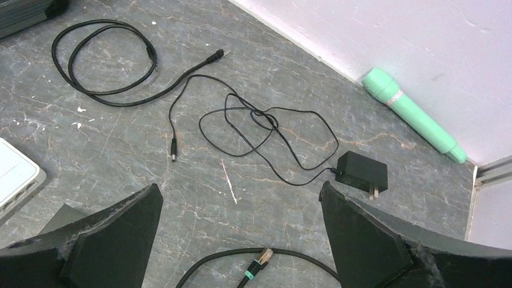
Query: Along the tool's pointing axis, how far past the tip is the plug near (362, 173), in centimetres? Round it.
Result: 17
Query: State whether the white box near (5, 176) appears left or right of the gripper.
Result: left
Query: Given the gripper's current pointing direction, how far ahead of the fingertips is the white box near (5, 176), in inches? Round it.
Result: 4
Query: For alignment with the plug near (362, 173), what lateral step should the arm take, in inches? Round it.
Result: right by 7
